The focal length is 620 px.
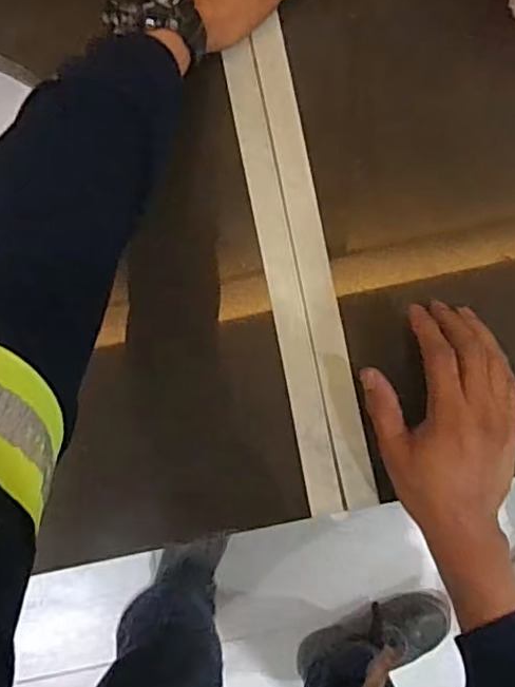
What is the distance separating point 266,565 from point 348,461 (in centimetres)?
89.0

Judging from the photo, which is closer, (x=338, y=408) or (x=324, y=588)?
(x=338, y=408)

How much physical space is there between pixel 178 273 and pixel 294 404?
0.845 ft

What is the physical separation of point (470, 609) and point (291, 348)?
220 millimetres

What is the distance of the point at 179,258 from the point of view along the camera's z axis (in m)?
0.670

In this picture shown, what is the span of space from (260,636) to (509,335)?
95.4 centimetres

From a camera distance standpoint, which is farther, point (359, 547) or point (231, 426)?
point (359, 547)

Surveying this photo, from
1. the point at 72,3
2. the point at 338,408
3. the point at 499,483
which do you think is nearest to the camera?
the point at 499,483

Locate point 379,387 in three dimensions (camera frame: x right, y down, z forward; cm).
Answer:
(8.8, 3.2, 43.5)

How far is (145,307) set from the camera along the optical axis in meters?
0.671

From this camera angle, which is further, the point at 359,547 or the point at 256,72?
the point at 359,547

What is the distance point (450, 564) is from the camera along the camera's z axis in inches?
16.22

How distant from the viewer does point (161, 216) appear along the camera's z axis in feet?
2.126

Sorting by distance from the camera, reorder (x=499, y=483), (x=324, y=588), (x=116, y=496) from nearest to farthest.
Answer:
1. (x=499, y=483)
2. (x=116, y=496)
3. (x=324, y=588)

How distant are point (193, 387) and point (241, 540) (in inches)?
27.10

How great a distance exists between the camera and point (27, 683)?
3.991ft

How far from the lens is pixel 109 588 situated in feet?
4.319

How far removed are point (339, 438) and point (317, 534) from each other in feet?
2.868

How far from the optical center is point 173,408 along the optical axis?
2.320 feet

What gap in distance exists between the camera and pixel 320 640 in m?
1.175

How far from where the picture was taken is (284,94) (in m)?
0.498

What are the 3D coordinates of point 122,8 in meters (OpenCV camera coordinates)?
(-0.088, -0.224, 0.425)

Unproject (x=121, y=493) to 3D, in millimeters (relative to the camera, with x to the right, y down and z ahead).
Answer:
(-142, 161, 687)
